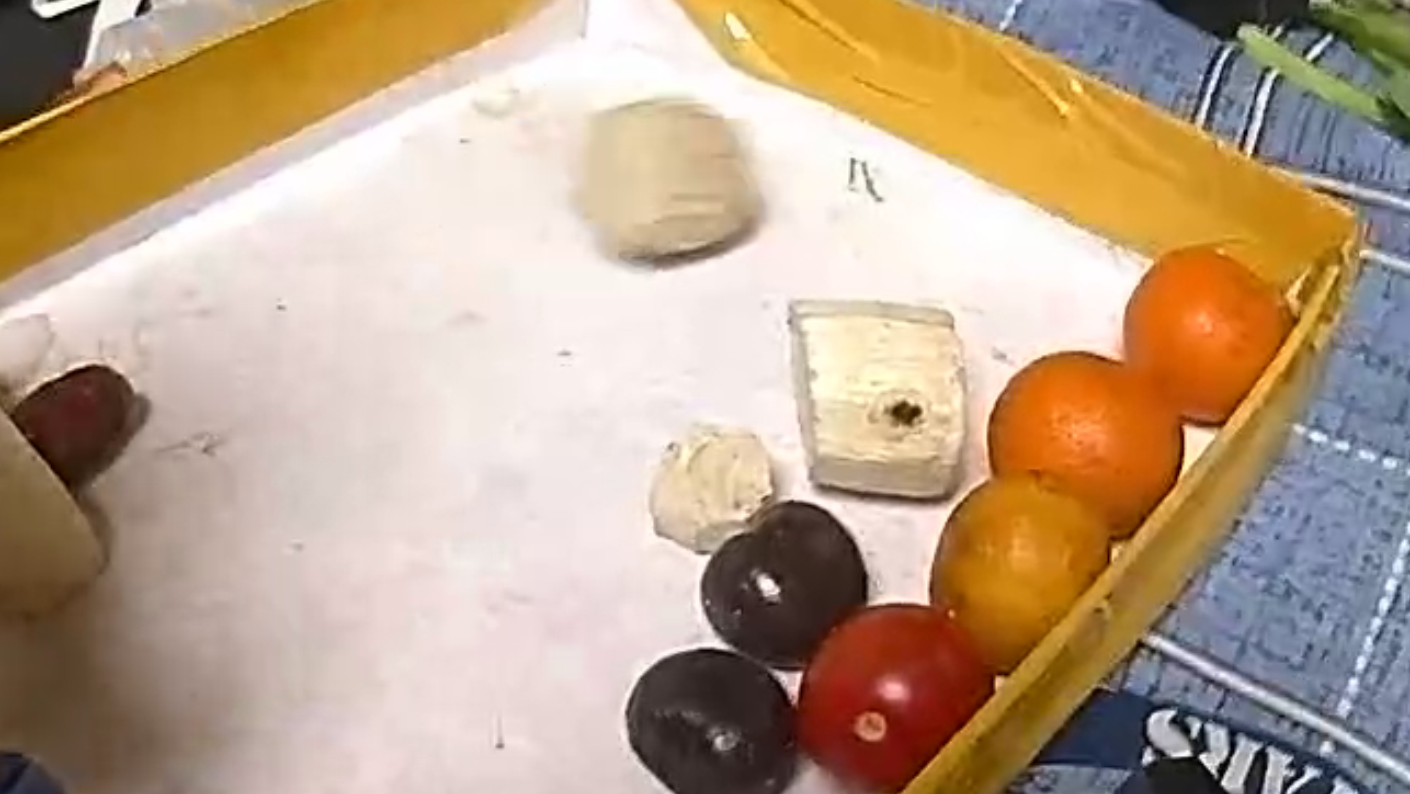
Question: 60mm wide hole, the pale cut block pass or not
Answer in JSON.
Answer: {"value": true}

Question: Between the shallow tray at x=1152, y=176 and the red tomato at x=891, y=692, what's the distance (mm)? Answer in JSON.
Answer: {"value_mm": 151}

